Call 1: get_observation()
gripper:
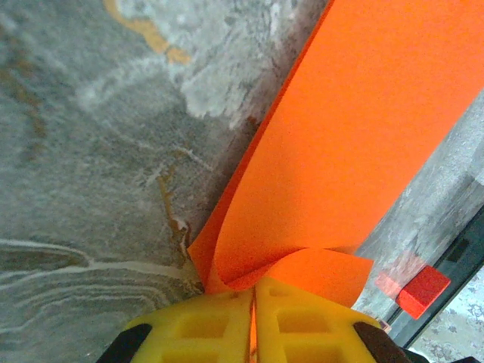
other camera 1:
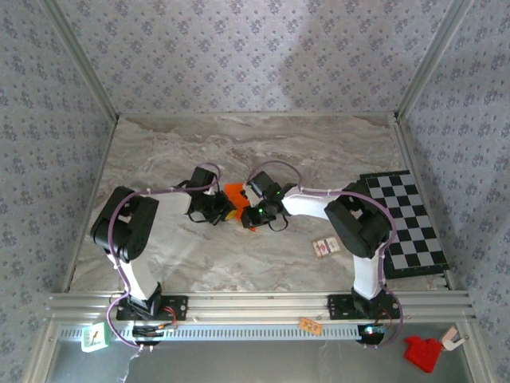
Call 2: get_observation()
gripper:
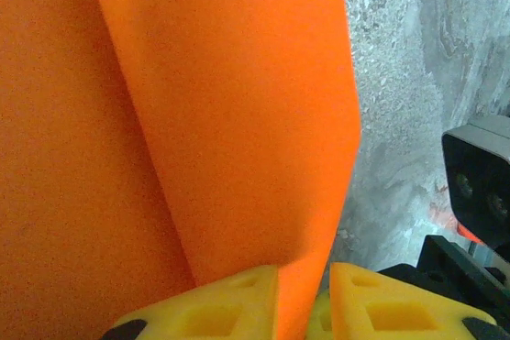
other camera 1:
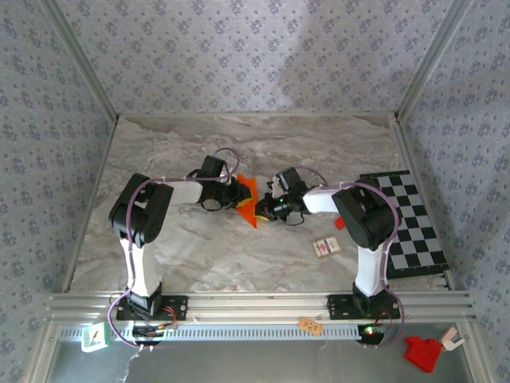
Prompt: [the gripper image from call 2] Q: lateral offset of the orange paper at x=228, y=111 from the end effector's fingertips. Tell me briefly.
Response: 0.6 inches left or so.

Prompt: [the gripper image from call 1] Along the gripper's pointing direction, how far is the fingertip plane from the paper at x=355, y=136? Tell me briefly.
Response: The paper at x=355, y=136: 0.4 inches.

